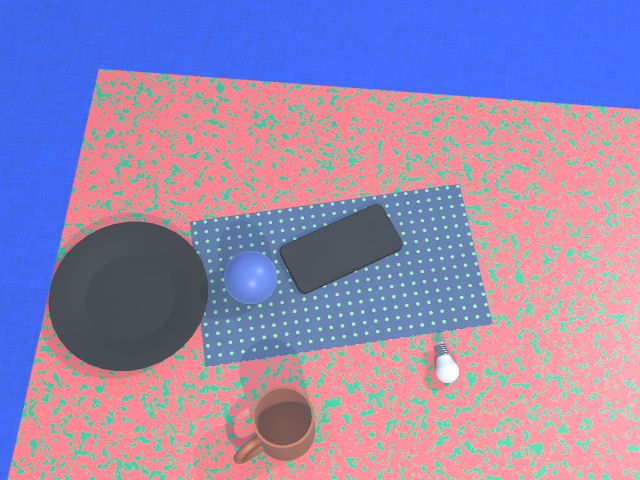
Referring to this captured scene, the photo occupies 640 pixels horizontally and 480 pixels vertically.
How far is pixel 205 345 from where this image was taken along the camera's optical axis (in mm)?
1176

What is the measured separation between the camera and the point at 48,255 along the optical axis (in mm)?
2006

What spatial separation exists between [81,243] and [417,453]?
50.5 centimetres

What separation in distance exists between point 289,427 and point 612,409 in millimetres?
394

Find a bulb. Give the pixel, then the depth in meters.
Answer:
(445, 364), 1.137 meters

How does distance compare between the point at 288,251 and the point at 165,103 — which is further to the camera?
the point at 165,103

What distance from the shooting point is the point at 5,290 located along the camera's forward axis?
197.4 cm

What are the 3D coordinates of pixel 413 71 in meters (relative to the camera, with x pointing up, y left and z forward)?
(0.394, -0.219, 2.187)

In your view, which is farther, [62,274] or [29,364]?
[29,364]

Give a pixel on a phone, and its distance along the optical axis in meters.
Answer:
(340,248), 1.219 meters

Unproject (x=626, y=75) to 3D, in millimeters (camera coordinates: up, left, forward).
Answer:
(383, -714, 2179)

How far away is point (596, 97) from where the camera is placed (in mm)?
2155

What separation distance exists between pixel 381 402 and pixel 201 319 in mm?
247

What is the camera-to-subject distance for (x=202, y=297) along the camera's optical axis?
118.6 cm

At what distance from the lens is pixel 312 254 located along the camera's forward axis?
3.989 feet

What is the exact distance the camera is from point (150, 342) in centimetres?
116.9

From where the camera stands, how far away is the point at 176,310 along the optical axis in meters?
1.188

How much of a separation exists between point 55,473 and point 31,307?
35.57 inches

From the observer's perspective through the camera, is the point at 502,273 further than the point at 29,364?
No
